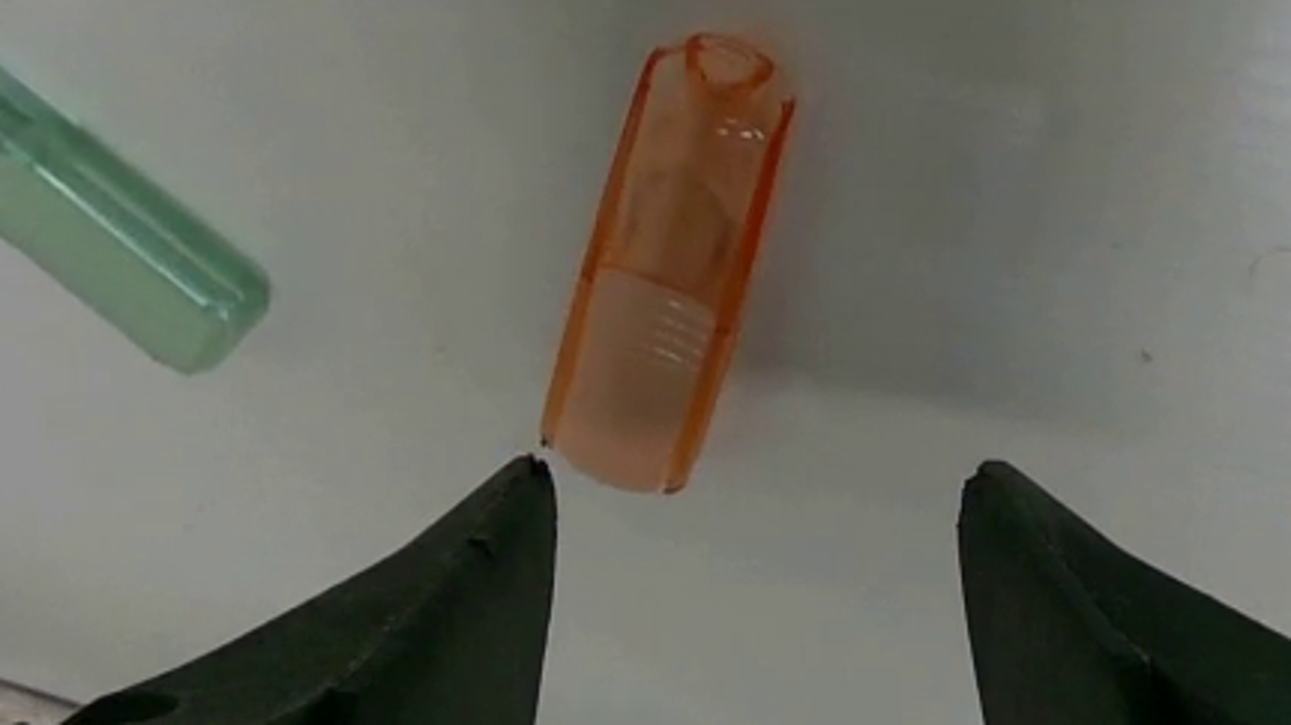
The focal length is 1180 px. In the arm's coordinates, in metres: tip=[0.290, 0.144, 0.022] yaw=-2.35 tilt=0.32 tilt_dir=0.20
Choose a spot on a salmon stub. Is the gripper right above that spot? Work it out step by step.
Salmon stub: at (672, 262)
Going straight down, the gripper lands at: (826, 299)
Error right in the picture ~ -0.020 m
Error up in the picture ~ 0.011 m
Picture right, in the arm's axes = (cos(yaw), sin(yaw)) = (cos(-2.35), sin(-2.35)) = (-0.703, -0.711)
Picture up, in the arm's axes = (-sin(yaw), cos(yaw)) = (0.711, -0.703)
Move = error right * picture right + error up * picture up = -0.020 * (-0.703, -0.711) + 0.011 * (0.711, -0.703) = (0.022, 0.006) m
Target = tip + move = (0.290, 0.144) + (0.022, 0.006) = (0.312, 0.150) m
Distance to move = sqrt(0.022**2 + 0.006**2) = 0.023 m
Lined up (within 0.02 m)? 0.023 >= 0.02, so no
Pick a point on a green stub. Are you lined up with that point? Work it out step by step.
Green stub: at (40, 169)
Going straight down, the gripper lands at: (826, 299)
Error right in the picture ~ -0.130 m
Error up in the picture ~ 0.008 m
Picture right, in the arm's axes = (cos(yaw), sin(yaw)) = (cos(-2.35), sin(-2.35)) = (-0.703, -0.711)
Picture up, in the arm's axes = (-sin(yaw), cos(yaw)) = (0.711, -0.703)
Move = error right * picture right + error up * picture up = -0.130 * (-0.703, -0.711) + 0.008 * (0.711, -0.703) = (0.097, 0.087) m
Target = tip + move = (0.290, 0.144) + (0.097, 0.087) = (0.387, 0.231) m
Distance to move = sqrt(0.097**2 + 0.087**2) = 0.130 m
Lined up (within 0.02 m)? 0.130 >= 0.02, so no
